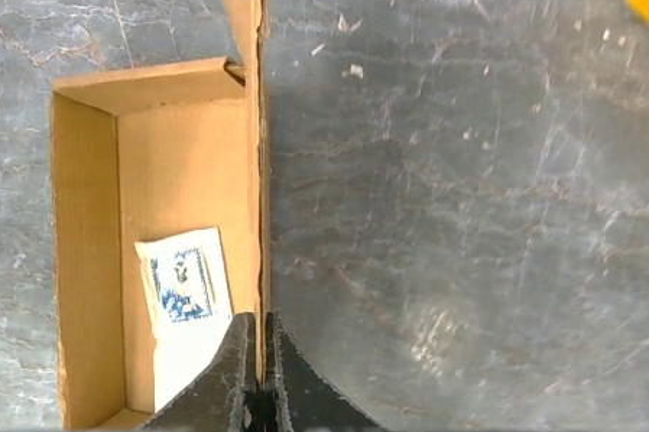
Width of the blue stamp please. Answer in centimeters. Round it. Reply in plain English. The blue stamp: about 3 centimeters.
Checking: how far is the blue stamp from my camera right now in centimeters? Round it. Reply in plain English. I'd estimate 30 centimeters.
what is distance of the cardboard to the camera
Answer in centimeters. Round it. Reply in plain English. Its depth is about 30 centimeters.
How much is the distance from the cardboard near (159, 148) to the blue stamp near (178, 275) in centimeters? Round it. Reply in plain English. 7 centimeters
